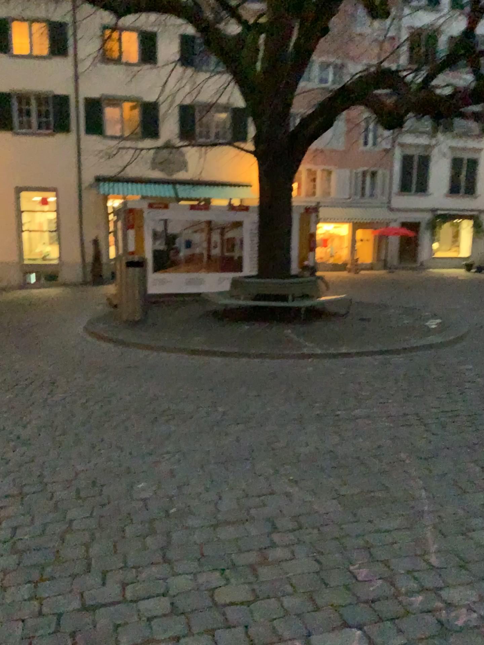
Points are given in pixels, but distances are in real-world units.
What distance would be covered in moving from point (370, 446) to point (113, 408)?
2.21 metres

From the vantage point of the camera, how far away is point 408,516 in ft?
9.30

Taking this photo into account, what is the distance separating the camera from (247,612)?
2.09 m

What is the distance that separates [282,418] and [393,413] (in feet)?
3.15

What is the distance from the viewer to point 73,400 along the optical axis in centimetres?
482

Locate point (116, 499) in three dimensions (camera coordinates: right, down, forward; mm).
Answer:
(-702, 1031, 3010)

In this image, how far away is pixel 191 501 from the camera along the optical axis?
2.99m

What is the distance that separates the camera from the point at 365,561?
2424 millimetres

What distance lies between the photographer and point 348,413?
4.60m

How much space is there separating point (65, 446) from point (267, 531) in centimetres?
178

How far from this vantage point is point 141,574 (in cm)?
232

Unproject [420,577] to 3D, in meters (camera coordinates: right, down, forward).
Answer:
(0.78, 1.13, 2.32)

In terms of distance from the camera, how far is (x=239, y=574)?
232 cm

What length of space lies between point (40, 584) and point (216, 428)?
209 centimetres

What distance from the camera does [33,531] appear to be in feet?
8.77

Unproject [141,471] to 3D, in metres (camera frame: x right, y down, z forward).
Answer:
(-0.63, 0.99, 3.39)

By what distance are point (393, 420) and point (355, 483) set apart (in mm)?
1298
